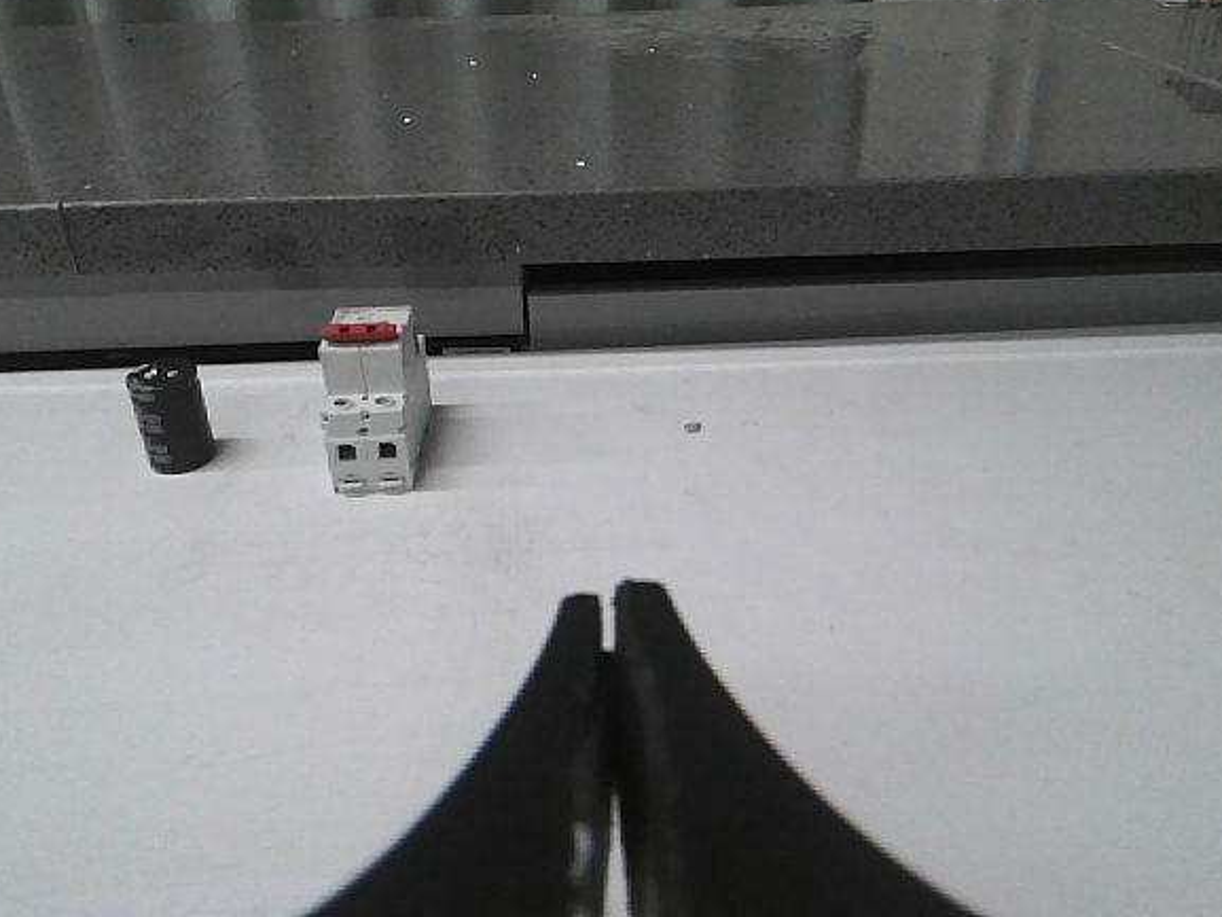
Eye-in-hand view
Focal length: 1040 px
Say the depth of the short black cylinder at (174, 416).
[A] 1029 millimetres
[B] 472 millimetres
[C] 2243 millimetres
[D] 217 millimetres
[B] 472 millimetres

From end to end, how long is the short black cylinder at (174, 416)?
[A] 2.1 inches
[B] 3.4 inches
[A] 2.1 inches

